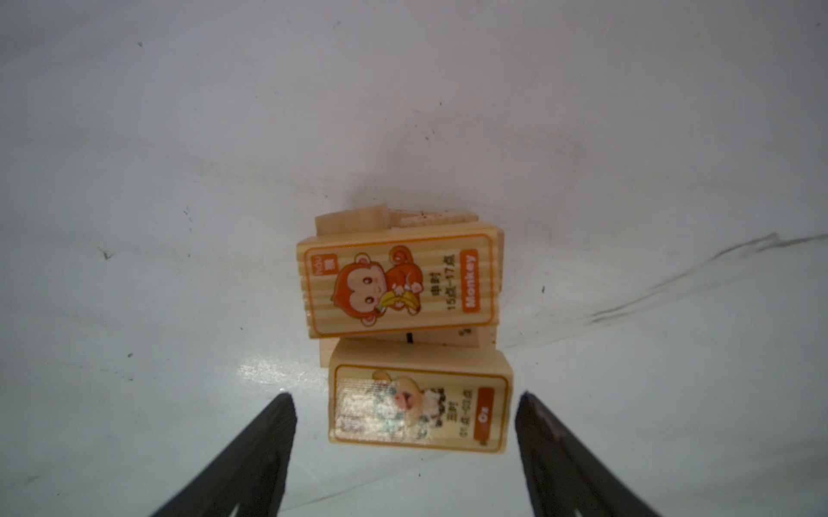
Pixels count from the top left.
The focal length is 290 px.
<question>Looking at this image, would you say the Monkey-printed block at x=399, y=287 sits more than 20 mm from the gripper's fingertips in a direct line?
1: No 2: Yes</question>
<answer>2</answer>
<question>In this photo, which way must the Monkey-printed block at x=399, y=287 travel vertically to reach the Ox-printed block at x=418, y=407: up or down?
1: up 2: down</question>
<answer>2</answer>
